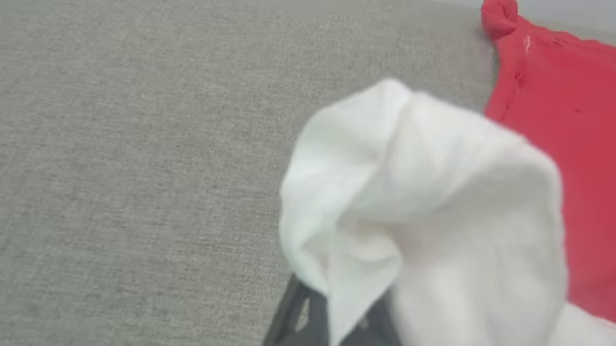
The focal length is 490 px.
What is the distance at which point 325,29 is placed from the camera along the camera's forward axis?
32.3cm

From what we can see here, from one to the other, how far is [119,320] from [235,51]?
17.6 cm

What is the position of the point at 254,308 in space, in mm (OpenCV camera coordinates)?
(-19, 47, 165)

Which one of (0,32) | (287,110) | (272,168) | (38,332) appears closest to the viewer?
(38,332)

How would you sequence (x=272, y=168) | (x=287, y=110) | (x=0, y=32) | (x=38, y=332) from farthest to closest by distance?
(x=0, y=32), (x=287, y=110), (x=272, y=168), (x=38, y=332)

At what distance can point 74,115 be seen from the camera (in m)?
0.235

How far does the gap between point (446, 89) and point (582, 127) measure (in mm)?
77

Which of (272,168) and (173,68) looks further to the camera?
(173,68)

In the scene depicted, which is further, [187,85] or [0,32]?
[0,32]

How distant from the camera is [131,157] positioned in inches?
8.49

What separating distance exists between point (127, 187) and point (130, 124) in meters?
0.041

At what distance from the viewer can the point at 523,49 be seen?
304 millimetres

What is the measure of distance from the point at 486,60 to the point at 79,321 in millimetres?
267

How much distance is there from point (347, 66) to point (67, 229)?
0.558ft

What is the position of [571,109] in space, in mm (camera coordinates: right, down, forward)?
(149, -37, 265)

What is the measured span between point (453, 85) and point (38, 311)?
229 mm

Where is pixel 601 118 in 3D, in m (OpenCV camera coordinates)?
(0.163, -0.031, 0.258)

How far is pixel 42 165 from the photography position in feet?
0.691

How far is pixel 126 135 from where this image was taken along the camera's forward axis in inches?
8.91

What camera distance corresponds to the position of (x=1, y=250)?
7.02 inches

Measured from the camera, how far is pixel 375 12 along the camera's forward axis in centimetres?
35.4

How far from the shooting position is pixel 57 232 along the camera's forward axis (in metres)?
0.185

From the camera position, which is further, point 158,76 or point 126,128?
point 158,76
